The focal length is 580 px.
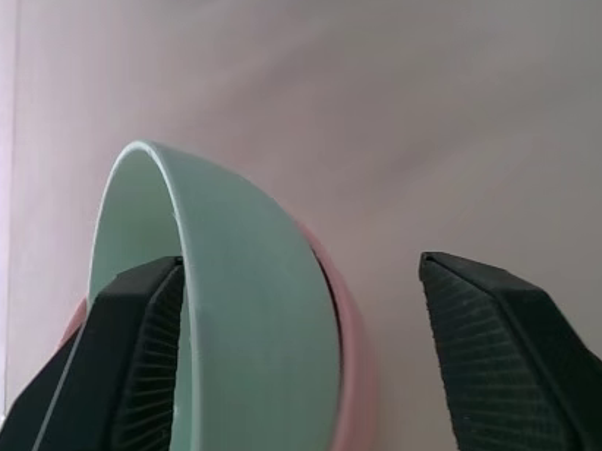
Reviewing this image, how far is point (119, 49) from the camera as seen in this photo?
1.148ft

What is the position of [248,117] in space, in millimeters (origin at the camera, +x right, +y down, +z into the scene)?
(-25, -50, 268)

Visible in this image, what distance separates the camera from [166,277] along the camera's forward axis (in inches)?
3.80

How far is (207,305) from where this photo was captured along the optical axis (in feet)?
0.37

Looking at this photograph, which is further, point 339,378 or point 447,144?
point 447,144

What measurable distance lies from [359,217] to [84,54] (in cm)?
25.3

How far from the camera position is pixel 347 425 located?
5.55 inches

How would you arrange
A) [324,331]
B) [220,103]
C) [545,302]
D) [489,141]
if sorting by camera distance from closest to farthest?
[545,302], [324,331], [489,141], [220,103]

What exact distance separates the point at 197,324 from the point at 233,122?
0.18m

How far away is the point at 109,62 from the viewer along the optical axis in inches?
13.86

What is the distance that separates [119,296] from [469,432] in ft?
0.18

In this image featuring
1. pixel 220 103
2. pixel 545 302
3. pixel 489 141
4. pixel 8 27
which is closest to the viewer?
pixel 545 302

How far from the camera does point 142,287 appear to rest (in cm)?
8.5

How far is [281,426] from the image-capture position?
0.12 meters

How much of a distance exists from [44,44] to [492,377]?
43.1cm

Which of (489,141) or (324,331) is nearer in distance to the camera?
(324,331)

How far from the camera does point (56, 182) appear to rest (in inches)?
13.68

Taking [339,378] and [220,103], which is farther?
[220,103]

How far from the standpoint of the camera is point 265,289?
0.13 metres

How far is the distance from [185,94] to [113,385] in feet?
0.83

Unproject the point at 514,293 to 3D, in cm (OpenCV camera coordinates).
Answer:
(2.8, 0.9, 7.8)

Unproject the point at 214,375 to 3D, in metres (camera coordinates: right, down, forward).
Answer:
(-0.017, 0.029, 0.110)

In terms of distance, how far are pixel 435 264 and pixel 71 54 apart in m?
0.36
